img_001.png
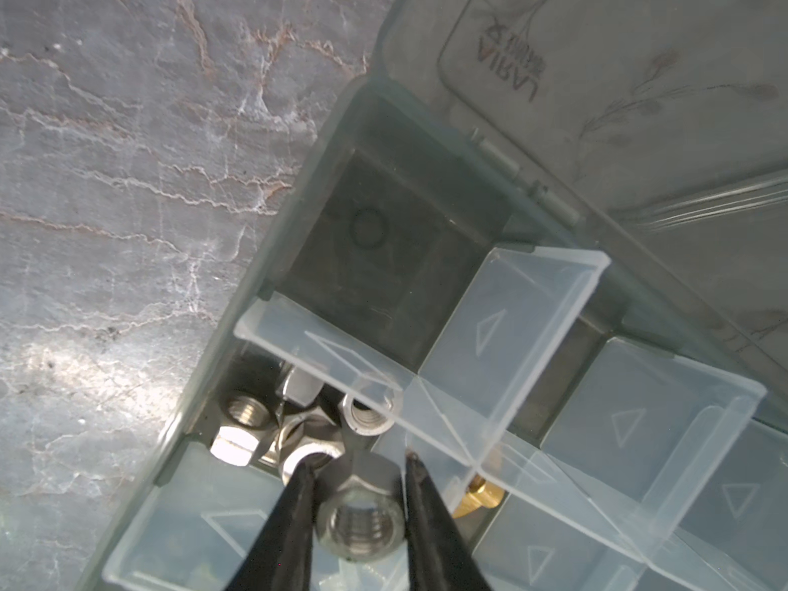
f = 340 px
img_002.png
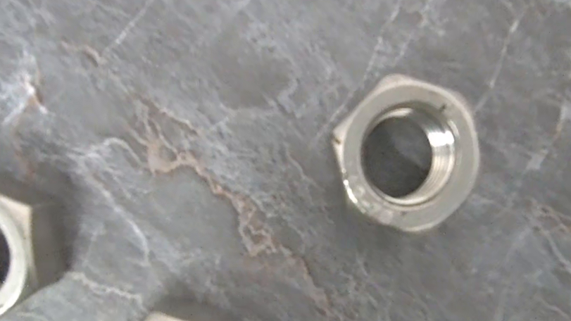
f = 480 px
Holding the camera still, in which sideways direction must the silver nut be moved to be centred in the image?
Left.
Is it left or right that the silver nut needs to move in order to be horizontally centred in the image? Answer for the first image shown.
Right.
